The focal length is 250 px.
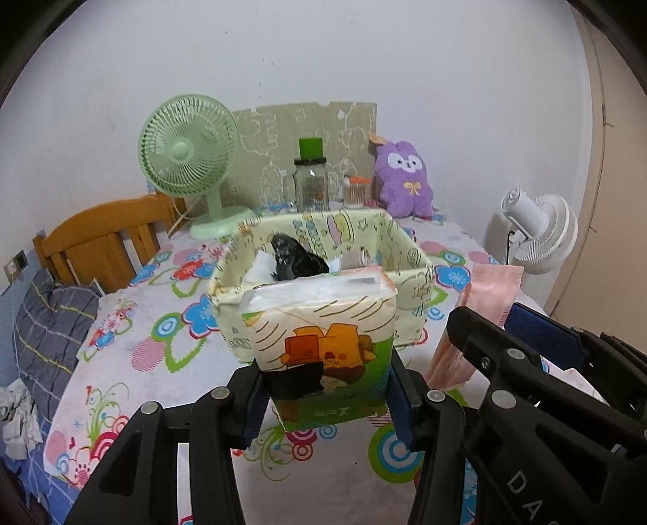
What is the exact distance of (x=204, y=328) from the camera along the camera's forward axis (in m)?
0.290

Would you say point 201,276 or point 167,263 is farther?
point 167,263

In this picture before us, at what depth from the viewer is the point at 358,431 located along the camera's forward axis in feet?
0.602

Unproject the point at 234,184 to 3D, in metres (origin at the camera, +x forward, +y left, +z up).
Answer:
(0.626, 0.255, 0.275)

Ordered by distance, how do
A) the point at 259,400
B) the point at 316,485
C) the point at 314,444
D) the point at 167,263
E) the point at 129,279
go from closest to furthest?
the point at 259,400 → the point at 316,485 → the point at 314,444 → the point at 167,263 → the point at 129,279

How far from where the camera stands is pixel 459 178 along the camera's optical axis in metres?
0.653

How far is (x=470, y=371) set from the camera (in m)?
0.132

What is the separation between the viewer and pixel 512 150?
58.9 cm

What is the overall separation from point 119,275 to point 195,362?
2.604ft

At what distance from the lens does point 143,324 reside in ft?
0.956

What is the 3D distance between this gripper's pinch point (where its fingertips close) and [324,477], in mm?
119

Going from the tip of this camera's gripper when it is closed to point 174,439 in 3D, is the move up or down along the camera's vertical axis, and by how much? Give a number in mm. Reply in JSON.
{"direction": "down", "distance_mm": 18}

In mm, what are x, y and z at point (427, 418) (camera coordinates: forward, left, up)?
(69, -34, -45)

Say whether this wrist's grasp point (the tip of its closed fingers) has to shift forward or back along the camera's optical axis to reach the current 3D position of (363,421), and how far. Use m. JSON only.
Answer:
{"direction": "forward", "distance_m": 0.060}

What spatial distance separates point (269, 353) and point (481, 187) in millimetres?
870

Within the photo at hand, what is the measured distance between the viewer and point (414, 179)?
53.3 centimetres

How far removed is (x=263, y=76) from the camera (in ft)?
1.510

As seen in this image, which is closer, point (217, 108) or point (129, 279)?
point (217, 108)

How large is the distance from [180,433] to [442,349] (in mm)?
131

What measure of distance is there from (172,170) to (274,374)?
47.1 centimetres

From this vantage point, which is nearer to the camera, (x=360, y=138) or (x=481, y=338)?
(x=481, y=338)

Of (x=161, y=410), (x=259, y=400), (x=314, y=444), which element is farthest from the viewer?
(x=314, y=444)

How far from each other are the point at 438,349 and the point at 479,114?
0.799m

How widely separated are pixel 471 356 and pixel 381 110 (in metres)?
0.674

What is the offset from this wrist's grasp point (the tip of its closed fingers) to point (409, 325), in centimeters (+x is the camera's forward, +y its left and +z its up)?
(9.9, -8.1, -0.7)

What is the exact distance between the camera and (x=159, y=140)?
1.102ft

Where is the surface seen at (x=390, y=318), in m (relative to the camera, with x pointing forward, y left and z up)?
(0.082, -0.022, -0.012)
